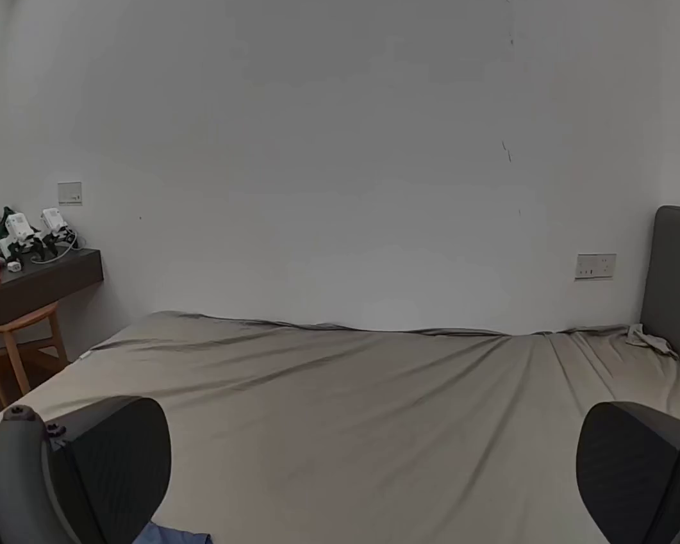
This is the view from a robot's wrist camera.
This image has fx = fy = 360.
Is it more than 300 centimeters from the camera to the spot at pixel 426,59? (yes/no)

no

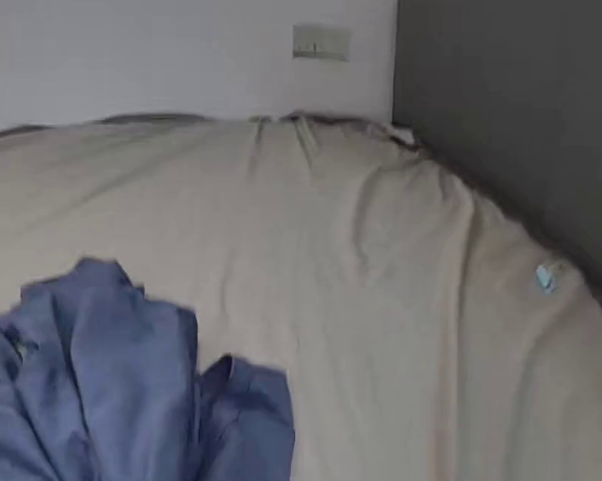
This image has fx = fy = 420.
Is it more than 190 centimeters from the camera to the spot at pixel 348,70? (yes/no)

no

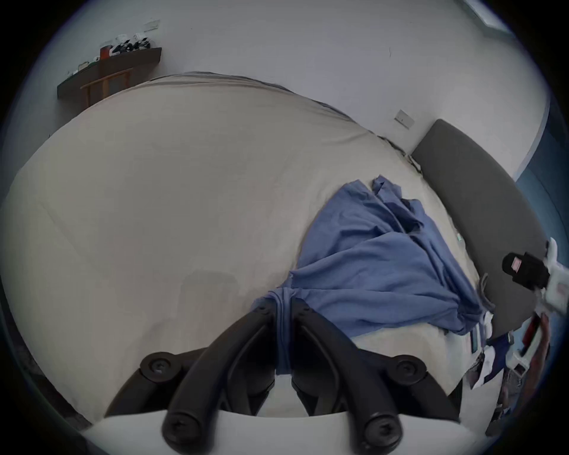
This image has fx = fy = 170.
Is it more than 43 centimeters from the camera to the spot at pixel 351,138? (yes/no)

yes

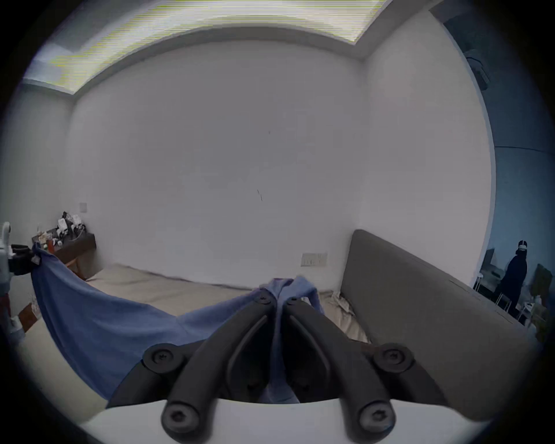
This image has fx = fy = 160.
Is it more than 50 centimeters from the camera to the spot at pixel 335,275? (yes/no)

yes

